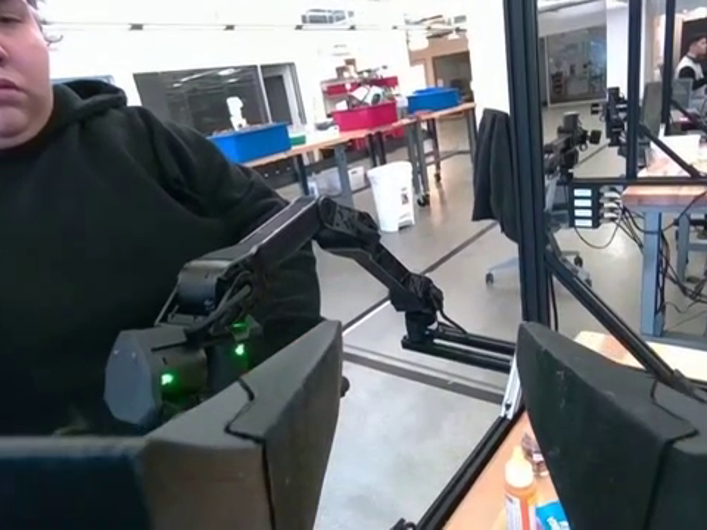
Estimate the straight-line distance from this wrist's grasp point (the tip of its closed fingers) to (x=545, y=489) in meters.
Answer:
0.582

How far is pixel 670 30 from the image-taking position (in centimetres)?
224.9

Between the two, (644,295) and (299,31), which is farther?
(299,31)

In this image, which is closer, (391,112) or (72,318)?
(72,318)

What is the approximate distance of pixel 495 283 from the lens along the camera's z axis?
121.70 inches

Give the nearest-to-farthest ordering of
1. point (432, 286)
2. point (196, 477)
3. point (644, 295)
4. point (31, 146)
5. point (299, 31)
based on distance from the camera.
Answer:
point (196, 477)
point (31, 146)
point (432, 286)
point (644, 295)
point (299, 31)

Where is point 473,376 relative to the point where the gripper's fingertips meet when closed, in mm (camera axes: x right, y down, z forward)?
(552, 508, 2122)

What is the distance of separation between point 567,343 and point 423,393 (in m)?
2.196

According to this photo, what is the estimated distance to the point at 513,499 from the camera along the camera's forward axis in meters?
0.498

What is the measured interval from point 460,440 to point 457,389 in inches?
13.20

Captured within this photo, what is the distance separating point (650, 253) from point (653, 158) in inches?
19.17

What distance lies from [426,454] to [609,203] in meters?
1.233

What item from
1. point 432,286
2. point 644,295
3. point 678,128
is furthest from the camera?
point 678,128

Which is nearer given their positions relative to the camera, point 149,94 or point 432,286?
point 432,286

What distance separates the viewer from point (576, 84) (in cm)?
484.2

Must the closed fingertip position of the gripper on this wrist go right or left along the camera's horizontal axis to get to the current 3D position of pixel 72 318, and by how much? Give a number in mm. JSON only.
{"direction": "left", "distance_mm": 339}

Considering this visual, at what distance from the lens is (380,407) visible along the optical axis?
215.7cm

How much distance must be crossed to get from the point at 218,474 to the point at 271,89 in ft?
19.259

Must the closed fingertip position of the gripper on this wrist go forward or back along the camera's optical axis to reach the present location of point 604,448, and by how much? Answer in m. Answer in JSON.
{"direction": "back", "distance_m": 0.039}

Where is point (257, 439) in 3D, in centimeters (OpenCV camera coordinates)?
(-1.2, 2.2, 6.0)

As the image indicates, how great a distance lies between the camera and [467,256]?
142.90 inches

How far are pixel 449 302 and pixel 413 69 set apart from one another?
12.021 feet

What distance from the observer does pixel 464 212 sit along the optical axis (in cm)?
470.2

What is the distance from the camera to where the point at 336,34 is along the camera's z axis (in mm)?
5543

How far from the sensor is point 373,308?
10.376 feet

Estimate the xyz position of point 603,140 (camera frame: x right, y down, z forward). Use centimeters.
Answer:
(117.6, -58.7, 215.4)

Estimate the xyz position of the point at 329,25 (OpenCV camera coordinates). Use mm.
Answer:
(-269, -2731, 5450)
